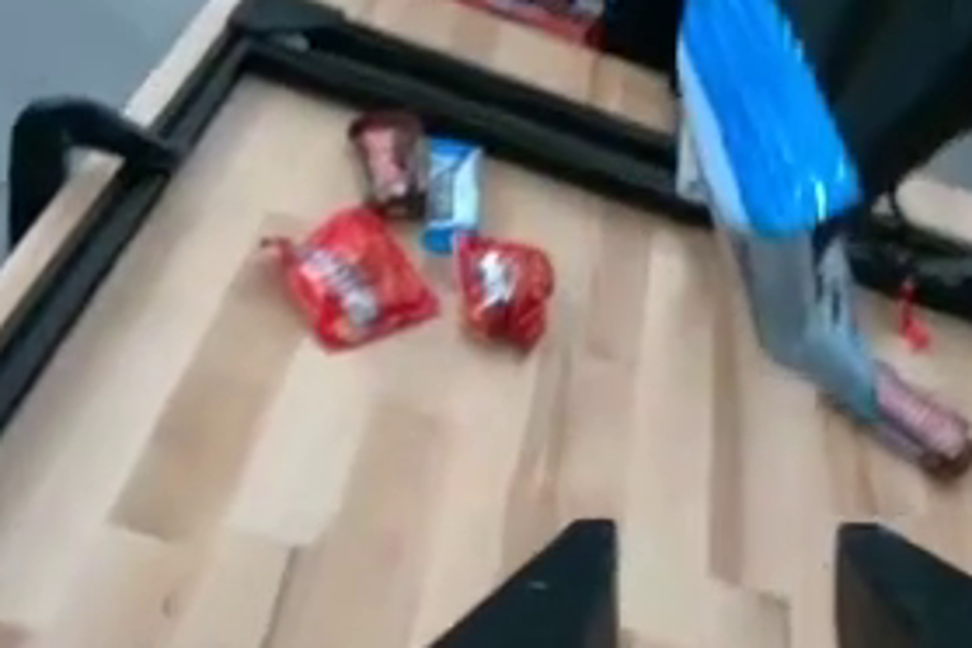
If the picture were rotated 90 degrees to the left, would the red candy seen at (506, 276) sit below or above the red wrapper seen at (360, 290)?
Above.
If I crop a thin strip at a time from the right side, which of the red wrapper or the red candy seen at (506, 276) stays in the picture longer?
The red wrapper.
